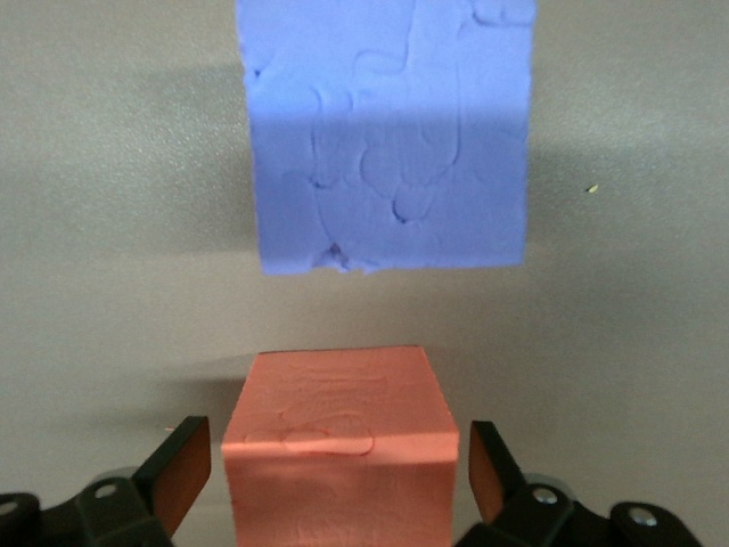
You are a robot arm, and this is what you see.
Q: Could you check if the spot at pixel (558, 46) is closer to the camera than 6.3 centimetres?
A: no
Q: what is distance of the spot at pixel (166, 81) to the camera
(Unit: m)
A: 0.142 metres
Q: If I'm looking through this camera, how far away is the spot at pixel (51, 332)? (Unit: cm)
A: 16.0 centimetres
